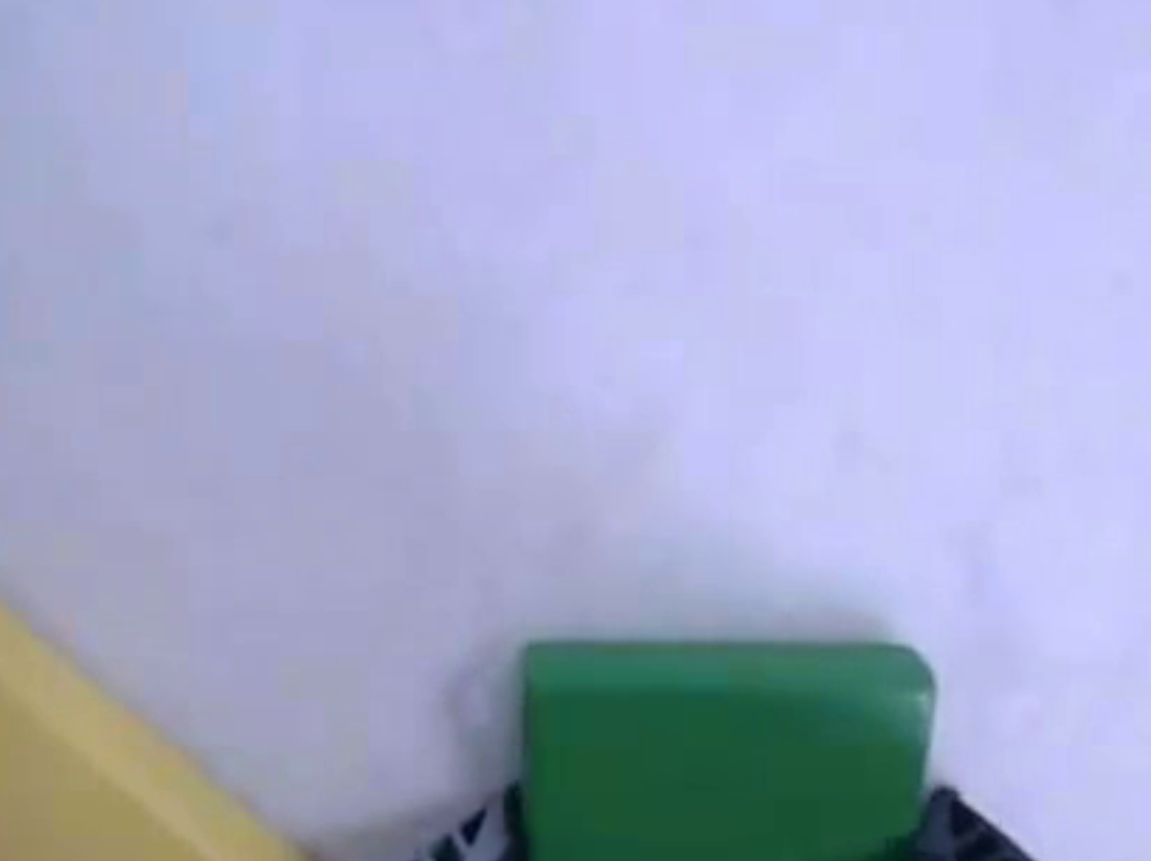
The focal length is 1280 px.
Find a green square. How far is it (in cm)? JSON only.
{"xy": [724, 792], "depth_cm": 11.5}
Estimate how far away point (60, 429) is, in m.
0.115
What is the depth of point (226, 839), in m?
0.122
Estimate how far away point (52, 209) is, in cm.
10.8
